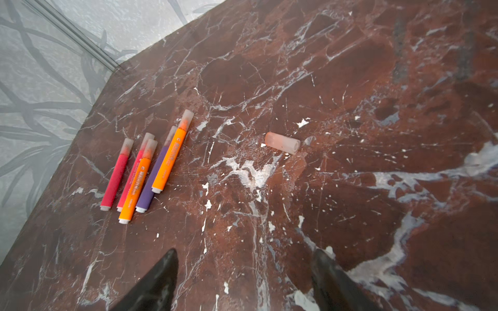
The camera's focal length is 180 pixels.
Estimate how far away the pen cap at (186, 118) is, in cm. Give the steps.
Physical size ≈ 3.3 cm
Edges: (182, 129), (190, 110)
Size in the image = √((190 - 182)² + (129 - 110)²) = 21 px
Depth = focal length · physical size / size in the image = 180 · 3.3 / 21 = 28.3 cm
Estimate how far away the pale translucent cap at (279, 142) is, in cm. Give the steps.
Physical size ≈ 3.8 cm
Edges: (265, 138), (298, 148)
Size in the image = √((298 - 265)² + (148 - 138)²) = 34 px
Depth = focal length · physical size / size in the image = 180 · 3.8 / 34 = 20.1 cm
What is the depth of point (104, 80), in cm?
69.7
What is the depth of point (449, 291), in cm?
10.5
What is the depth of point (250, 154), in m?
0.214
